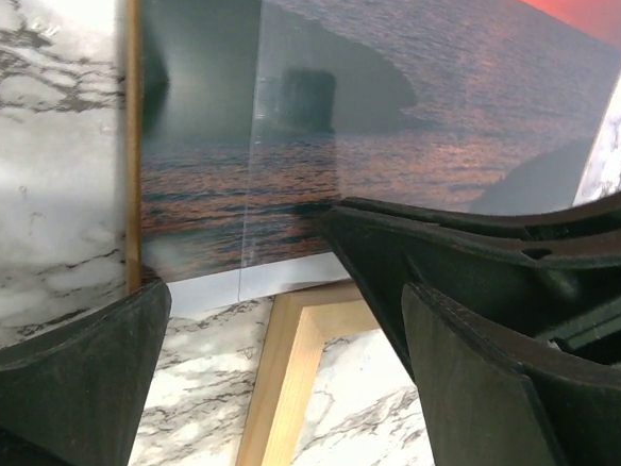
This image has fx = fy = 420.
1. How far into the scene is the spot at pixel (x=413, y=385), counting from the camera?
12.7 in.
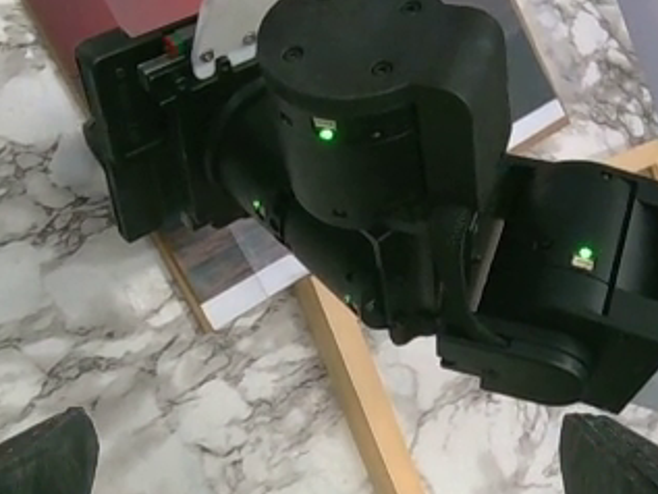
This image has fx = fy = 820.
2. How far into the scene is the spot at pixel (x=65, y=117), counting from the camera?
17.2 in.
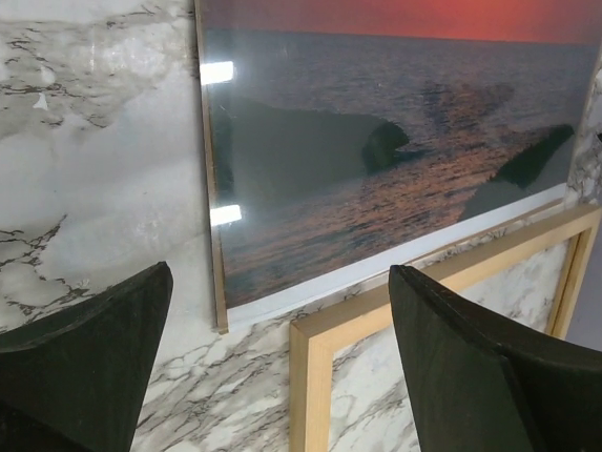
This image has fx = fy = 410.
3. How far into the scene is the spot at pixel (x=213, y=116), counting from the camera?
7.3 in.
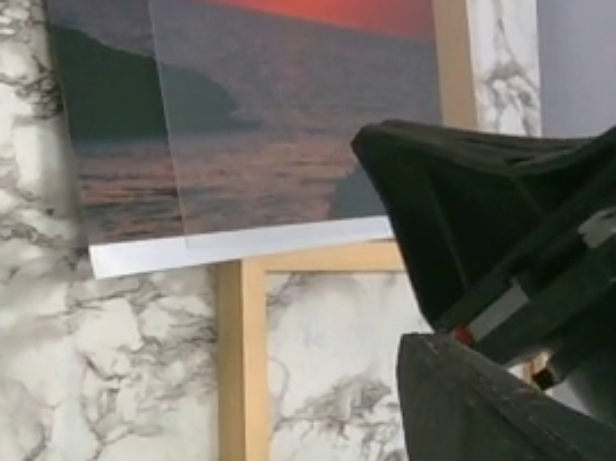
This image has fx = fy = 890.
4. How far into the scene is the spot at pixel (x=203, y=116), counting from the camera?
19.7 in.
